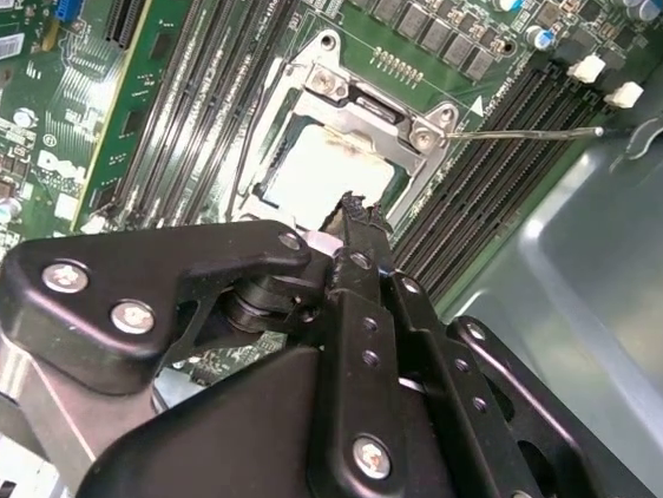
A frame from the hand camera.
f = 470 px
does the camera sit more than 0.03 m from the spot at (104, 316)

Yes

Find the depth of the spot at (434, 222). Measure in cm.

Close to 21.7 cm.

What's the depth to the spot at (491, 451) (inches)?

About 2.9 in.

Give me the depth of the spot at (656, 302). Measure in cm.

The depth is 15.3 cm.

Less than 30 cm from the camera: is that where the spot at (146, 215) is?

Yes

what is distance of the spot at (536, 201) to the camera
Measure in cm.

I'd say 21.5 cm.

